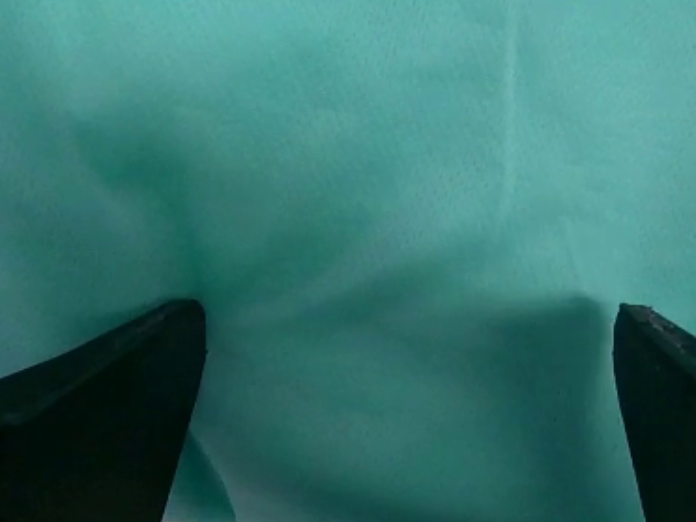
Q1. Give an estimate of the distance between the spot at pixel <261, 354> and the spot seen at <464, 43>. In cm, please. Round it.
A1. 8 cm.

Q2. farther from camera: the spot at pixel <343, 408> or the spot at pixel <103, 406>?
A2. The spot at pixel <343, 408>.

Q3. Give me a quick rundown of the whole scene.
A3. Green-teal fabric fills the whole view, with soft folds and shadowed creases. Two dark gripper fingers come in from the lower left and lower right corners. Nothing else is visible.

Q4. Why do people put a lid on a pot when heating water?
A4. It traps heat and steam, so the water boils faster.

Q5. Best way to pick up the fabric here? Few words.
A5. Pinch a raised fold, lift gently

Q6. How far off is the spot seen at <464, 43> from whoever took this picture in cm? Round it.
A6. 16 cm.

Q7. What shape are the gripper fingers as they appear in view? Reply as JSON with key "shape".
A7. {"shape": "tapered with blunt tips"}

